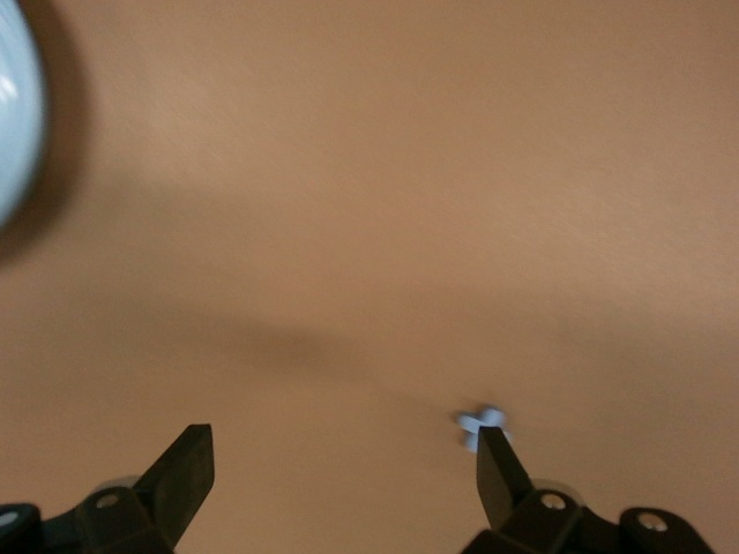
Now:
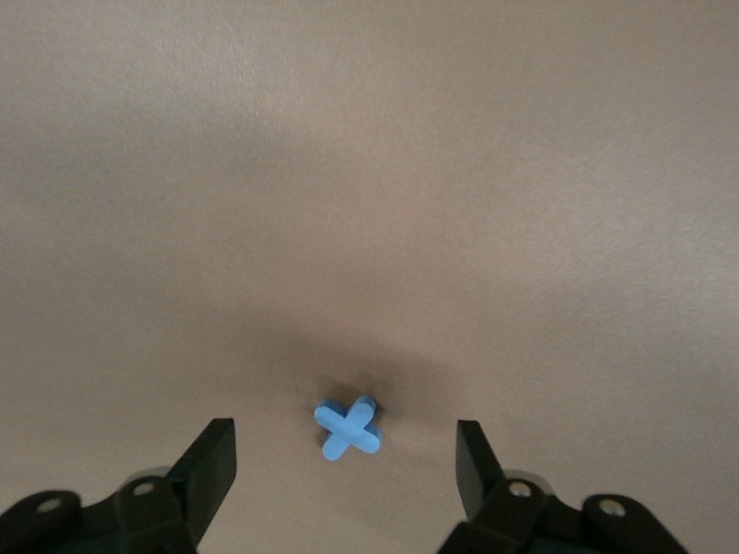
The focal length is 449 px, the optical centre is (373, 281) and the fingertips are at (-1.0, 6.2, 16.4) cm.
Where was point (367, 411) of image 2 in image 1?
[498, 415]
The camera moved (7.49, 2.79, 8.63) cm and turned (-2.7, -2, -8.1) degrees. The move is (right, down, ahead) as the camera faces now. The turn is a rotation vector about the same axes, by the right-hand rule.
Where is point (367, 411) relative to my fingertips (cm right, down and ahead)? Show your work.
Match in image 1: (498, 415)
Lens distortion: small
With the camera's turn undone = (498, 415) rotated by (2.7, 2, 8.1) degrees = (495, 411)
Shift in x = 495 - 367 = 128 px
Pixels from centre = 495 - 373 = 122 px
Depth = (focal length · move right - pixels from centre · move ahead) / shift = (449 · 7.49 - 122 · 8.63) / 128 = (3363.01 - 1052.86) / 128 = 2310.15 / 128 = 18.0 cm
Right of the camera = (x - centre x) · depth / focal length = (367 - 373) · 18.0 / 449 = -0.2 cm
Down from the camera = (y - centre y) · depth / focal length = (411 - 281) · 18.0 / 449 = 5.2 cm
Offset = (right, down, depth) - fingertips = (-0.2, 5.2, 18.0) - (-1.0, 6.2, 16.4) = (0.8, -1.0, 1.6) cm
If I closed now, would that point be between the fingertips? no
